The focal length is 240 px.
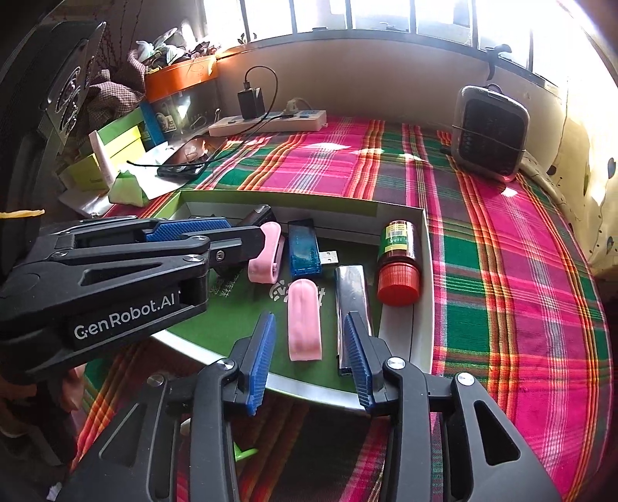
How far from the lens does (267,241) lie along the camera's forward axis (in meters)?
0.17

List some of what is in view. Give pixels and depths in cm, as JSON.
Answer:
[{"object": "pink case", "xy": [304, 324], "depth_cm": 12.8}, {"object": "box", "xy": [421, 309], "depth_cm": 13.2}]

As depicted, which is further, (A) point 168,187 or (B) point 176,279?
(A) point 168,187

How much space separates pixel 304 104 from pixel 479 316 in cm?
51.1

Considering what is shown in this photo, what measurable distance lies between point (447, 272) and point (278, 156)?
26.9cm

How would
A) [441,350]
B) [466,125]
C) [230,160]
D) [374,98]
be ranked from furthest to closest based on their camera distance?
[374,98] > [230,160] > [466,125] > [441,350]

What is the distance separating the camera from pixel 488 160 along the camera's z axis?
0.25 meters

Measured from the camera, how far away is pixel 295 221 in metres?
0.20

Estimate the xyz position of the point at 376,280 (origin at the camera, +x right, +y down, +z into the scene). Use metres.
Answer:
(0.051, 0.016, 0.170)

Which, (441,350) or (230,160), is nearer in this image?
(441,350)

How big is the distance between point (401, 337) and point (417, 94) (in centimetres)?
50.6

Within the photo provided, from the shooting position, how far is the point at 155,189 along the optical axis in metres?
0.27

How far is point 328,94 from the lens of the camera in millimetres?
464

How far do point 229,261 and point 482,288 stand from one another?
187 millimetres

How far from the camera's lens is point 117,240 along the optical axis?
0.10 metres

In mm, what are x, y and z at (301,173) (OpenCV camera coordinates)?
(-7, -108, 287)

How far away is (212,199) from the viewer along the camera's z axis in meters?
0.22

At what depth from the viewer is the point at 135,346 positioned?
0.484 feet
